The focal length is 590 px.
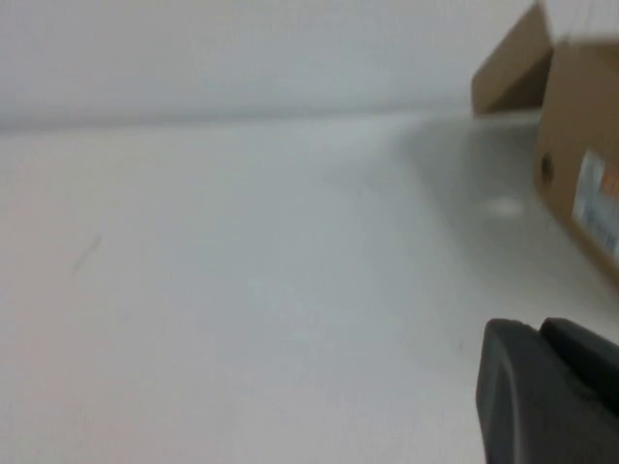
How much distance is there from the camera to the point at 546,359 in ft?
0.31

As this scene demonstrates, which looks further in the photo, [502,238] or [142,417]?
[502,238]

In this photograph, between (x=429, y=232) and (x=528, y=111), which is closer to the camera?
(x=429, y=232)

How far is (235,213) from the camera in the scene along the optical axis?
553 millimetres

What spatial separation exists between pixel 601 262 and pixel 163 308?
330mm

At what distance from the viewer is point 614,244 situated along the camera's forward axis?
1.410 ft

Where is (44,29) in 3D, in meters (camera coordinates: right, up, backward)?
(-0.297, 0.246, -0.673)

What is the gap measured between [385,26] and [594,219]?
37.2cm

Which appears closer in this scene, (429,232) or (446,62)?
(429,232)

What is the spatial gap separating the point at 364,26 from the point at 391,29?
3.3 cm

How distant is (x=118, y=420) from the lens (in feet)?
1.12

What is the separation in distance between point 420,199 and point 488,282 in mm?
142

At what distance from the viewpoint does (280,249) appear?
0.49 m

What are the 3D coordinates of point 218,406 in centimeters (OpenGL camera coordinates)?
(-5.2, -9.6, -34.8)

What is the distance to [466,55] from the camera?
73.5cm

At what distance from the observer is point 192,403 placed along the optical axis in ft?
1.15

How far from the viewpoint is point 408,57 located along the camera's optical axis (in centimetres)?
73.0

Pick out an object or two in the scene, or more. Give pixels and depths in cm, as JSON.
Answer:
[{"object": "box", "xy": [580, 164], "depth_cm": 47.0}]
